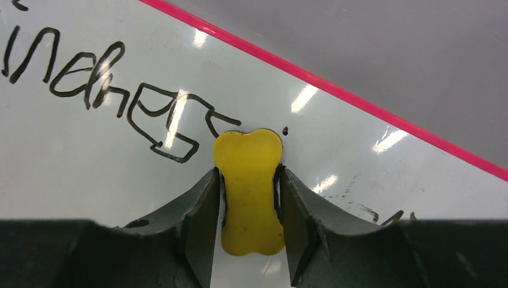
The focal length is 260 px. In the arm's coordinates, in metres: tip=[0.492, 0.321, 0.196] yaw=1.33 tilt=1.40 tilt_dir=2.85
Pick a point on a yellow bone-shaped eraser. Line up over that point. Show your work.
Yellow bone-shaped eraser: at (249, 150)
Where the gripper would land: (249, 174)
Error right in the picture: about -0.005 m
Error up in the picture: about 0.006 m
Picture right, in the arm's axes = (cos(yaw), sin(yaw)) = (cos(1.33), sin(1.33)) = (0.238, 0.971)
Picture up, in the arm's axes = (-sin(yaw), cos(yaw)) = (-0.971, 0.238)
Move = error right * picture right + error up * picture up = -0.005 * (0.238, 0.971) + 0.006 * (-0.971, 0.238) = (-0.007, -0.003) m
New position = tip + move = (0.492, 0.321) + (-0.007, -0.003) = (0.485, 0.318) m
Length of the move = sqrt((-0.007)^2 + (-0.003)^2) = 0.008 m
Already lined up (within 0.02 m)? 0.008 < 0.02, so yes
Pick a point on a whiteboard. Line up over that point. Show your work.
Whiteboard: at (90, 179)
Where the gripper would land: (249, 174)
Error right in the picture: about -0.094 m
Error up in the picture: about 0.002 m
Picture right, in the arm's axes = (cos(yaw), sin(yaw)) = (cos(1.33), sin(1.33)) = (0.238, 0.971)
Picture up, in the arm's axes = (-sin(yaw), cos(yaw)) = (-0.971, 0.238)
Move = error right * picture right + error up * picture up = -0.094 * (0.238, 0.971) + 0.002 * (-0.971, 0.238) = (-0.024, -0.091) m
New position = tip + move = (0.492, 0.321) + (-0.024, -0.091) = (0.468, 0.230) m
Length of the move = sqrt((-0.024)^2 + (-0.091)^2) = 0.094 m
Already lined up (within 0.02 m)? 0.094 >= 0.02, so no
